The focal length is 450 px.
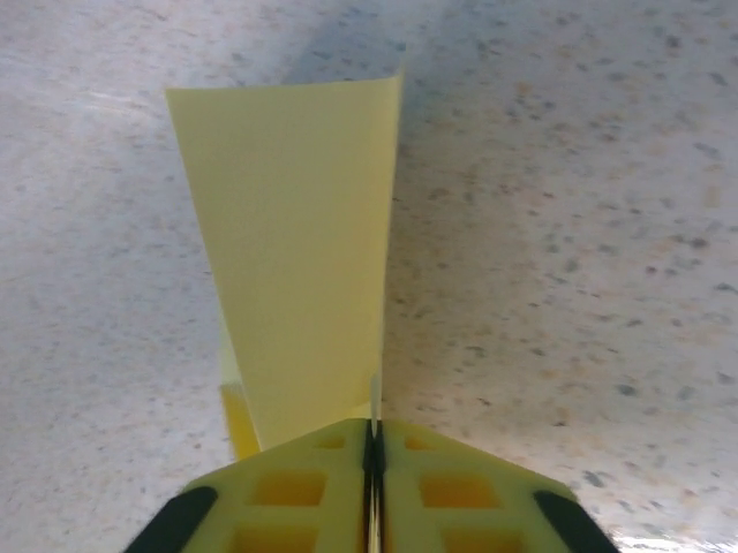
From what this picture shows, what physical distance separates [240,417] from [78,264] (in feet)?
0.49

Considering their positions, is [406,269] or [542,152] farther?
[406,269]

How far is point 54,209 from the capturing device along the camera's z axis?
27.6 cm

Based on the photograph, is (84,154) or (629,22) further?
(84,154)

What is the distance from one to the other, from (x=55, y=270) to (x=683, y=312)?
31.9cm

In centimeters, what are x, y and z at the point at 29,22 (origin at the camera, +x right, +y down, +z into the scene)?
(-22.1, -16.5, 29.0)

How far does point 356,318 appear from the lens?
0.487 ft

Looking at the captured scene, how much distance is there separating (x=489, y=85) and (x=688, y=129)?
0.05m

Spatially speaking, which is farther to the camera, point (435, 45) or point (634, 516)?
point (435, 45)

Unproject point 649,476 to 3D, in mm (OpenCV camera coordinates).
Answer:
(72, 52, 114)

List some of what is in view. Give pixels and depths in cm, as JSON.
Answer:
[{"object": "speckled beige tabletop", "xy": [577, 230], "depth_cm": 12.2}]

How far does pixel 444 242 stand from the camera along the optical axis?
0.14m

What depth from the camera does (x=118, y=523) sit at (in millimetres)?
244

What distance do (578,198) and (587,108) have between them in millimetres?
24

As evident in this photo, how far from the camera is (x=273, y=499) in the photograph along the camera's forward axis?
0.229 ft

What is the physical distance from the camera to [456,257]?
0.14m

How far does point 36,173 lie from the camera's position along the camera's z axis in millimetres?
288

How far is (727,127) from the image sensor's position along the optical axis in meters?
0.10
